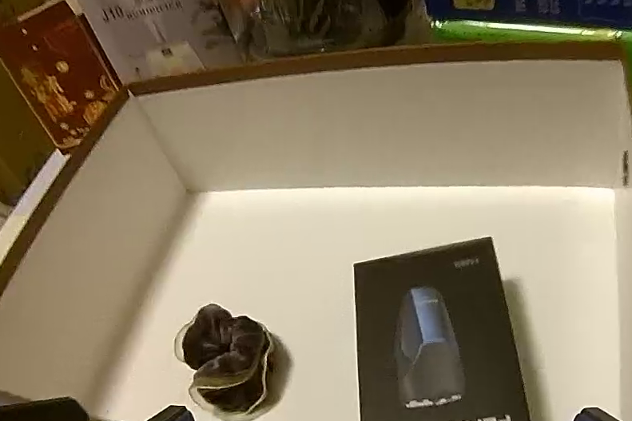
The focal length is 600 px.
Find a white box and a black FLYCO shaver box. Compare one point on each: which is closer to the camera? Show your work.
White box: at (147, 0), depth ~ 41.3 cm
Black FLYCO shaver box: at (440, 379), depth ~ 27.8 cm
Compare the depths: 27.8 < 41.3
Closer: black FLYCO shaver box
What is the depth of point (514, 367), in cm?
27.4
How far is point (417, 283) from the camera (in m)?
0.317
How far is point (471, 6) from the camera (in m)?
0.369
